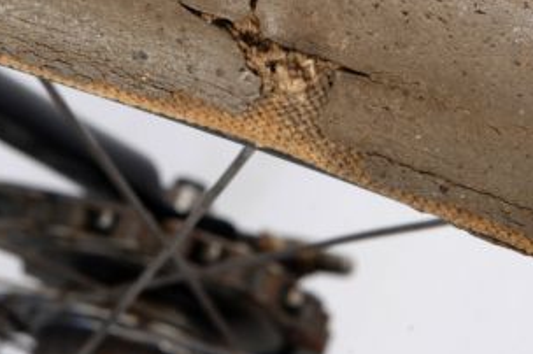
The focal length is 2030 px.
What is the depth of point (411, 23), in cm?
35.3
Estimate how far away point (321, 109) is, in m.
0.354
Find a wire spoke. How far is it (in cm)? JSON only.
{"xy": [298, 251], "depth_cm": 42.1}
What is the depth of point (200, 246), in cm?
53.5
